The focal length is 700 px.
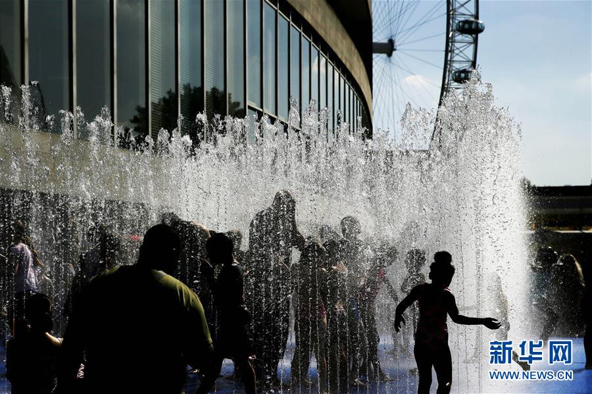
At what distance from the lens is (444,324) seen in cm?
503

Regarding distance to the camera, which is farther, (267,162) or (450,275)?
(267,162)

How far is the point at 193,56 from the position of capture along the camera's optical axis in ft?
52.4

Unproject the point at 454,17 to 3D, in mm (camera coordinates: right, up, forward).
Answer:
(9340, 10558, 41375)

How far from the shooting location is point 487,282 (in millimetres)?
8773

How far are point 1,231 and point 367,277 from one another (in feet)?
18.9

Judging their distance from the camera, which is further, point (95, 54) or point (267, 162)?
point (267, 162)

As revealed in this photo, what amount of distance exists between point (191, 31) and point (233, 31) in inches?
81.6

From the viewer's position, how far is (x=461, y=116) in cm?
1045

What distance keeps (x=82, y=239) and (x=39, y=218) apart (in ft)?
3.25

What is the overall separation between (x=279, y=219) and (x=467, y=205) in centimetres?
421

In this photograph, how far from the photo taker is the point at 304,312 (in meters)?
6.42

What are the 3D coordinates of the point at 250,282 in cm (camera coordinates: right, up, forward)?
(-46, -86, 712)

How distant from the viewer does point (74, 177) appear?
11719 millimetres

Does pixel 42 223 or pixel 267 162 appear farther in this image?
pixel 267 162

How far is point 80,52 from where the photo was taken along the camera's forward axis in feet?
40.8

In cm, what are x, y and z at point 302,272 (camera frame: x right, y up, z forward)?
(7, -72, 665)

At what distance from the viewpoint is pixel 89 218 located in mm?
12430

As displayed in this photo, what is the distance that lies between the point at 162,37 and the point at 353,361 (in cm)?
979

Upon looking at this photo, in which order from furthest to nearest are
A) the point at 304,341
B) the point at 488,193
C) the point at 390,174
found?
the point at 390,174 → the point at 488,193 → the point at 304,341

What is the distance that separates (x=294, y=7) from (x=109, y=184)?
10.6 meters

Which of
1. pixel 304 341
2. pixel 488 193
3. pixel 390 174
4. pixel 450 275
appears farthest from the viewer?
pixel 390 174

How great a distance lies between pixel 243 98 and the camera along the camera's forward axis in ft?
58.7
